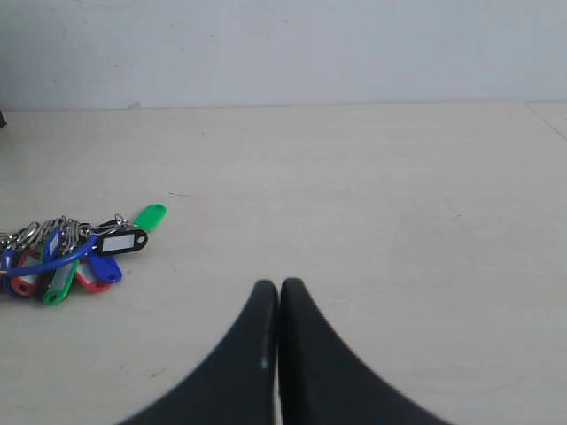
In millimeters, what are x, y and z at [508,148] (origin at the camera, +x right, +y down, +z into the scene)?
(273, -56, 531)

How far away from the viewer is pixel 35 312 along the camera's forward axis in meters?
0.344

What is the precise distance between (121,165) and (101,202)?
0.076 metres

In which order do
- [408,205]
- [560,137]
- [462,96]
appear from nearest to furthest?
[408,205]
[560,137]
[462,96]

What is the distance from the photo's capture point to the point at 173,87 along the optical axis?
0.639 metres

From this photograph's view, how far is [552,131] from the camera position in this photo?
22.23 inches

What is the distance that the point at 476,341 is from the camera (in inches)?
12.26

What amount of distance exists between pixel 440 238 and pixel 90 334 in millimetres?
303

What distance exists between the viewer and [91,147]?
0.563 m

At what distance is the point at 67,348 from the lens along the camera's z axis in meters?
0.317

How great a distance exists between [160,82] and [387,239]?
413 mm

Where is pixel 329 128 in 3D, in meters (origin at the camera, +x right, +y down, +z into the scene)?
(0.063, -0.089, 0.589)

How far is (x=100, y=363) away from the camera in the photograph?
306 millimetres

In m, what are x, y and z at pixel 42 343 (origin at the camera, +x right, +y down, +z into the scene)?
(-0.175, 0.108, 0.321)

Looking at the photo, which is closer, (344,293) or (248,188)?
(344,293)

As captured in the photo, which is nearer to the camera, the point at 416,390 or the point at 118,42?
the point at 416,390

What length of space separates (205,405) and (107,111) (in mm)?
662

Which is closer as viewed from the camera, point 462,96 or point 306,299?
point 306,299

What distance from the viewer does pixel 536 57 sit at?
1.995ft

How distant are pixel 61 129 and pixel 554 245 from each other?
1.979ft

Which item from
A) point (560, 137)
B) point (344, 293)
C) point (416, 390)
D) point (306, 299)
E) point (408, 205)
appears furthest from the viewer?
point (560, 137)

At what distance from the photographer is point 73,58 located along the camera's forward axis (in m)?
0.619

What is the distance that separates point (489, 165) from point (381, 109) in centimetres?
18.5
